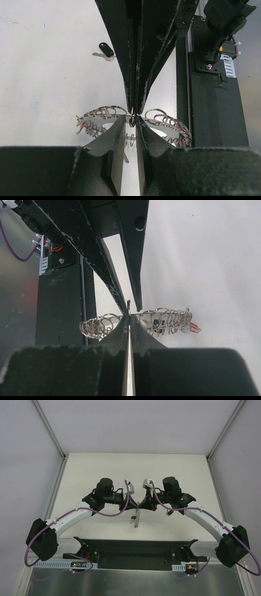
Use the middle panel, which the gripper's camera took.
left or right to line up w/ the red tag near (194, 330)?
Right
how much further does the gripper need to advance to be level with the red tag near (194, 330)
6.8 cm
